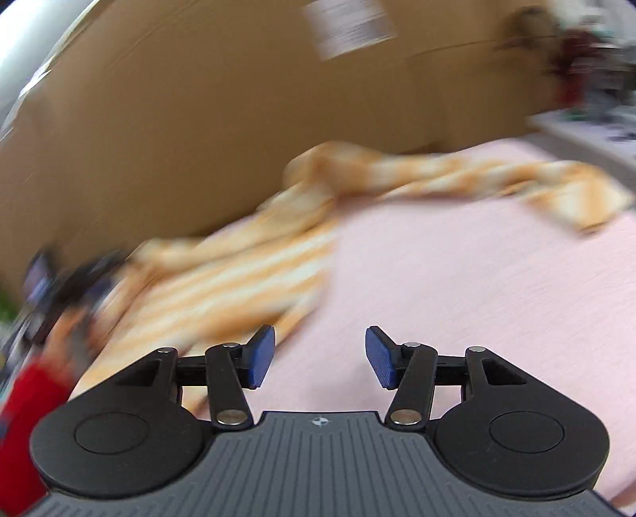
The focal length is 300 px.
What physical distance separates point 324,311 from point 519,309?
131 mm

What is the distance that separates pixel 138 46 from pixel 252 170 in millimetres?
309

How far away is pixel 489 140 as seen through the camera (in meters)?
0.396

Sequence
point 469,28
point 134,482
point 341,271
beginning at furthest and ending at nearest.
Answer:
point 469,28, point 341,271, point 134,482

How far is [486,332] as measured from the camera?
137 mm

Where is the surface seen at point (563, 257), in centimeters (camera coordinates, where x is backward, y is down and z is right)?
(-14.6, -0.1, 15.7)

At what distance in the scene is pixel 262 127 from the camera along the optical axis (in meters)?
0.407

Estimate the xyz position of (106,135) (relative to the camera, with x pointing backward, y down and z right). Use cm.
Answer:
(-40.8, -23.0, -40.0)

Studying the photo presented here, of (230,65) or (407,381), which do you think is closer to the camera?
(407,381)

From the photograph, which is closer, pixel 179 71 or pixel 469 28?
pixel 469 28

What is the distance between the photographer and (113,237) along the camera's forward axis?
54.4 cm

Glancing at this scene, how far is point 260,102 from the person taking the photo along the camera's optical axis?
384 millimetres

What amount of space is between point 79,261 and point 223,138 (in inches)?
23.19

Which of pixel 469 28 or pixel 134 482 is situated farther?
pixel 469 28

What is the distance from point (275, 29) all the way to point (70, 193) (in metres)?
0.586

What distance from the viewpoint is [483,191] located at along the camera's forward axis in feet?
0.827

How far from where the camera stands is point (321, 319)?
0.205 m

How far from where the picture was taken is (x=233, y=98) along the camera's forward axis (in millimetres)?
380

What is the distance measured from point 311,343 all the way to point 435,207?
0.174m

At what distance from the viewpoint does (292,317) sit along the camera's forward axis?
21.6cm

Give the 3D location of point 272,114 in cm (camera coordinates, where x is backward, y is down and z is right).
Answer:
(-39.5, -21.2, -7.3)

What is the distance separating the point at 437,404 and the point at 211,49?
1.581 feet

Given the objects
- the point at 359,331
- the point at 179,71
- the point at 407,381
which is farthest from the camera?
the point at 179,71
